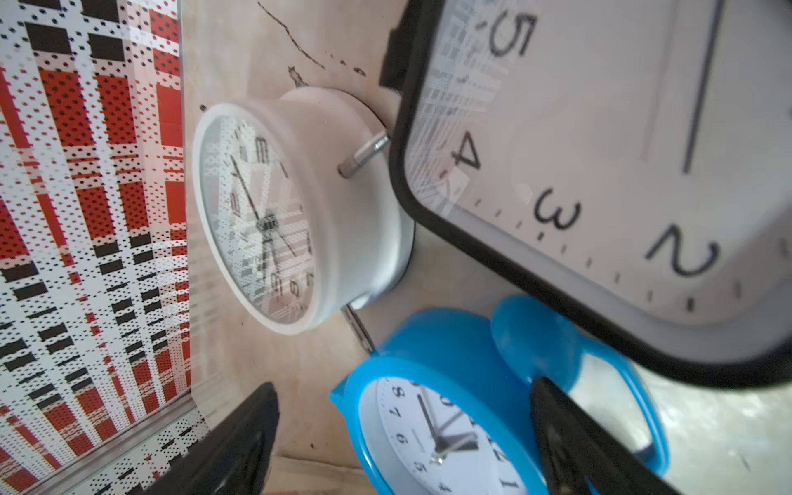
Which way, left or right, would the black-framed clock at (599, 171) travel in the picture if someone kicked it straight away from the white round clock at (274, 213)?
right
Would the black-framed clock at (599, 171) be on the left or right hand side of a person facing the camera head-on?
left
Is `depth(the white round clock at (274, 213)) - depth(the black-framed clock at (599, 171))` positive or negative?
positive
Would a gripper entering from the right border of the photo reach the white round clock at (274, 213) sooner than one entering from the left border?
no
